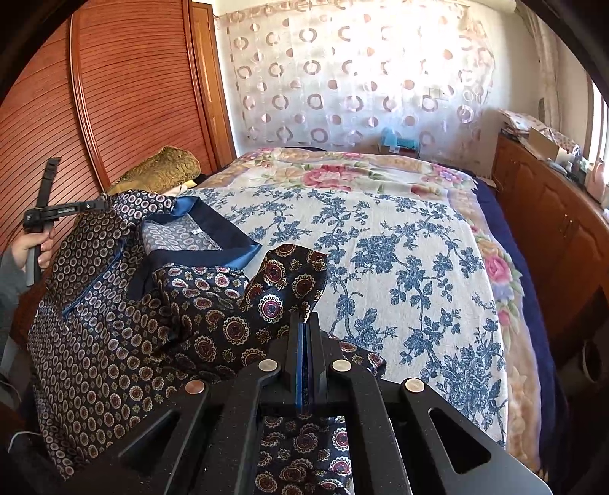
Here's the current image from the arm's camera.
the surface at (276, 459) range from camera	113 millimeters
the surface at (452, 95) observed depth	1210 millimeters
the surface at (212, 203) range from camera	395 millimeters
closest to lens, the surface at (228, 197) or the surface at (483, 395)	the surface at (483, 395)
the surface at (203, 107) z distance from camera	1081 millimeters
the surface at (400, 113) depth	1515 millimeters
